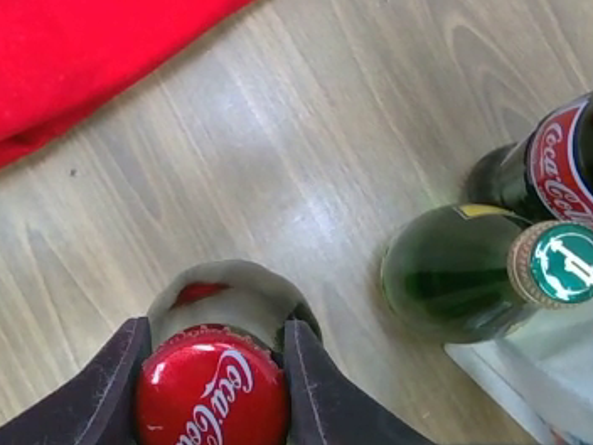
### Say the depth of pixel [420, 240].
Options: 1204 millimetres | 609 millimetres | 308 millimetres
308 millimetres

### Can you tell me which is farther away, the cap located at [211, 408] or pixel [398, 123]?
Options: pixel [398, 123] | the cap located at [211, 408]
pixel [398, 123]

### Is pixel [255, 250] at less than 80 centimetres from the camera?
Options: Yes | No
Yes

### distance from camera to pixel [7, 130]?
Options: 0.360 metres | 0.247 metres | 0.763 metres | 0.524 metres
0.360 metres

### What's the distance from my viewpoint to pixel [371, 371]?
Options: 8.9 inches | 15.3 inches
15.3 inches

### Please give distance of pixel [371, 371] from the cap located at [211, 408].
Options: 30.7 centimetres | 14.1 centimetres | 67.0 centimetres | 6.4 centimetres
30.7 centimetres

